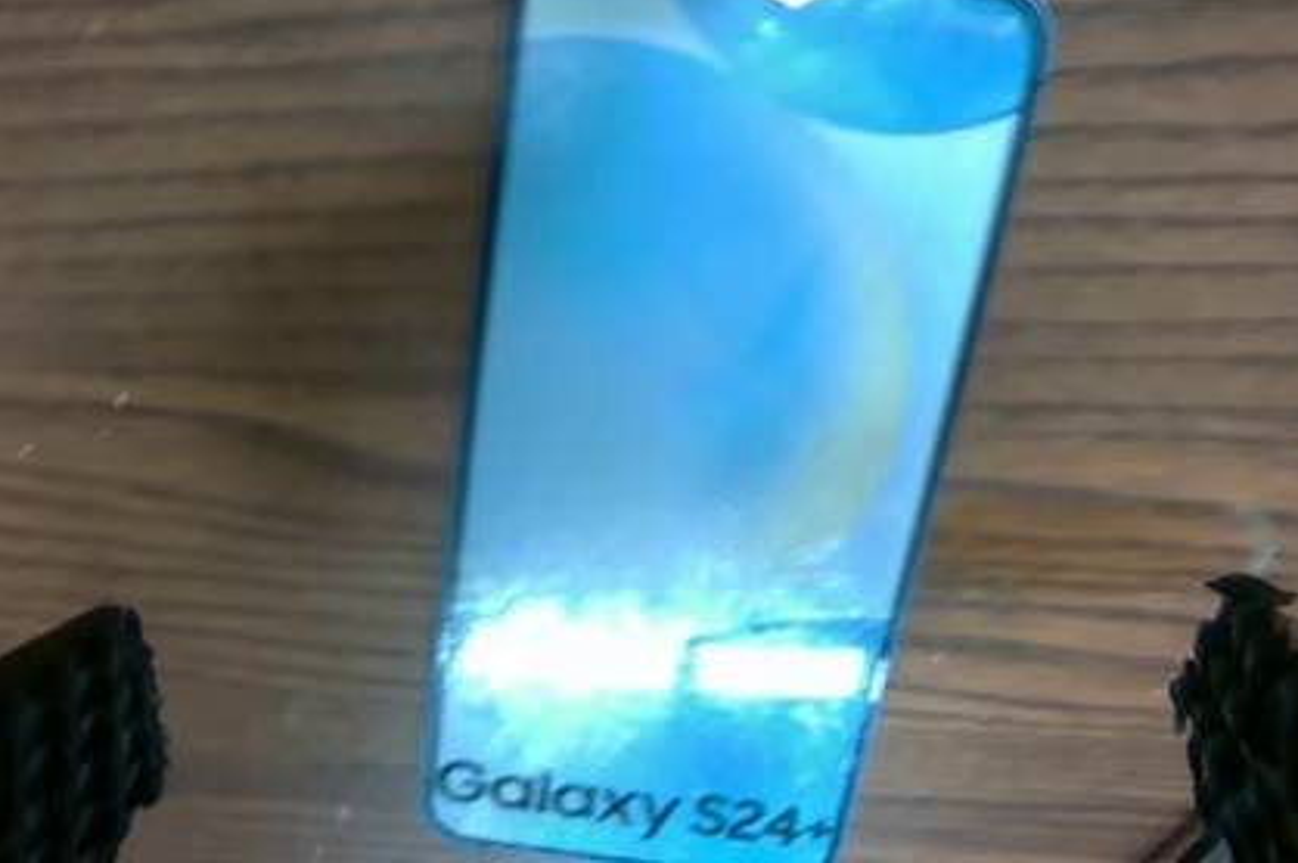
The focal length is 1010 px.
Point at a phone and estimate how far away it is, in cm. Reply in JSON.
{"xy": [768, 107], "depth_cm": 14.3}
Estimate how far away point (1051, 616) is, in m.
0.176
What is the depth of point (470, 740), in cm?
17.4
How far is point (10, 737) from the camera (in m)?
0.072
